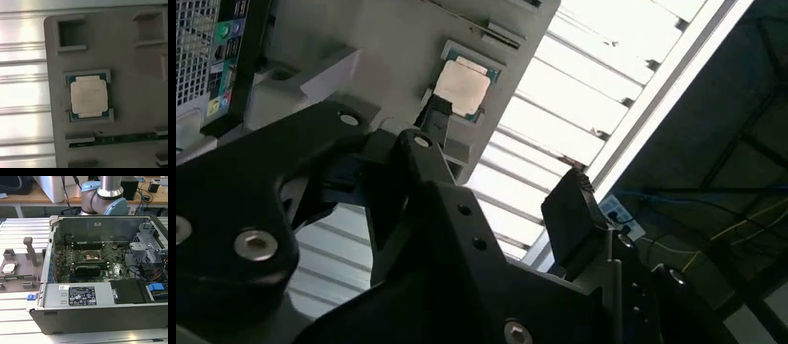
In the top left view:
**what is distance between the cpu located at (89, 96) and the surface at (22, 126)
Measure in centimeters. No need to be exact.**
9 centimeters

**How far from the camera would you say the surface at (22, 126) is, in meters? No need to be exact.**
0.37 meters

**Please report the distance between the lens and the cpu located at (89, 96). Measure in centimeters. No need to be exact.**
35 centimeters

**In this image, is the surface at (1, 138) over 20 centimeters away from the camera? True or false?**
True

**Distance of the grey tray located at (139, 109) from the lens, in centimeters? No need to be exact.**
37 centimeters

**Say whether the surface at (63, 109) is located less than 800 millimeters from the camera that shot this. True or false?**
True

